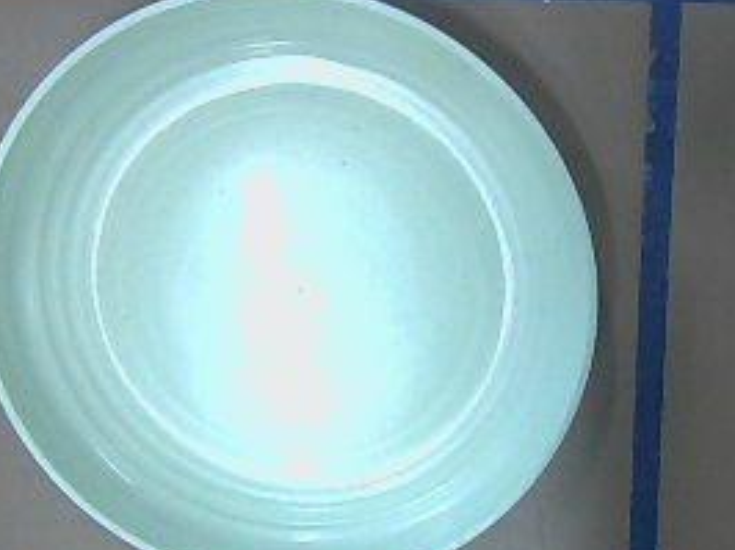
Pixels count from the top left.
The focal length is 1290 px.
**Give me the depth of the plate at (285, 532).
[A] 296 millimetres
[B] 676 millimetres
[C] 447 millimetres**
[C] 447 millimetres

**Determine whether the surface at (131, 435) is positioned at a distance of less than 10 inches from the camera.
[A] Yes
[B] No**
[B] No

